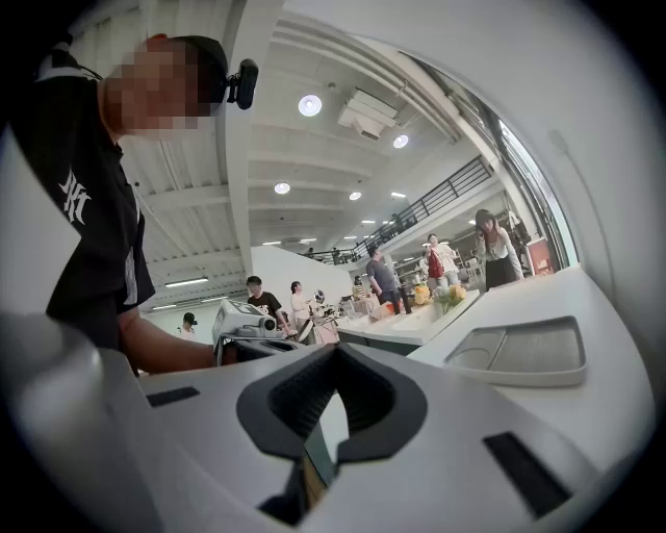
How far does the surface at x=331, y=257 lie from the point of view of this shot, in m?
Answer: The depth is 6.940 meters.
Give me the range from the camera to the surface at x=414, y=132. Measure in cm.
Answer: About 368.1 centimeters from the camera.
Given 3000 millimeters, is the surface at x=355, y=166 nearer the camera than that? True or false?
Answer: false
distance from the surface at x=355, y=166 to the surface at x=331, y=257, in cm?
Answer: 382.3 centimeters or so.
